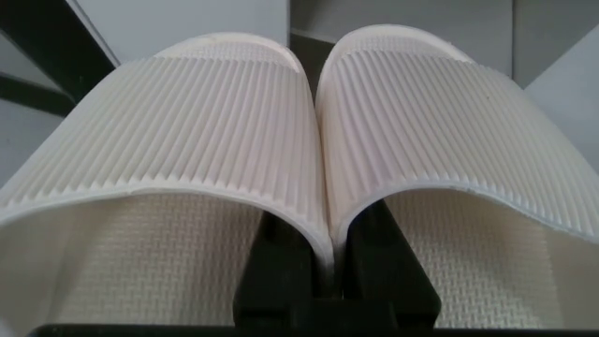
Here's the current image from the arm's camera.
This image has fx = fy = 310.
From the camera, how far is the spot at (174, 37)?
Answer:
0.394 meters
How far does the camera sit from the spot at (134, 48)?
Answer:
0.429 meters
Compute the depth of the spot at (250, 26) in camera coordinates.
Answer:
0.347 meters
